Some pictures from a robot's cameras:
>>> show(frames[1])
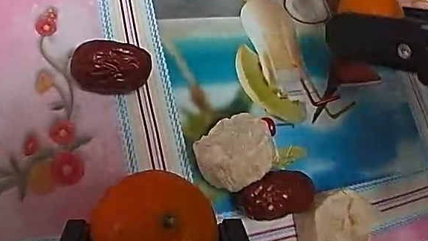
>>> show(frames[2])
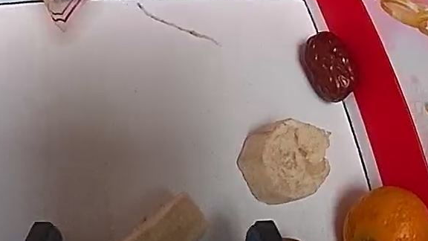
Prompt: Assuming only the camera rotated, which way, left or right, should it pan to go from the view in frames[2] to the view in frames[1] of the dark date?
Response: right

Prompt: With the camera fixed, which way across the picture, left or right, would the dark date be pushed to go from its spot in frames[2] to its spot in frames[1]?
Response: left

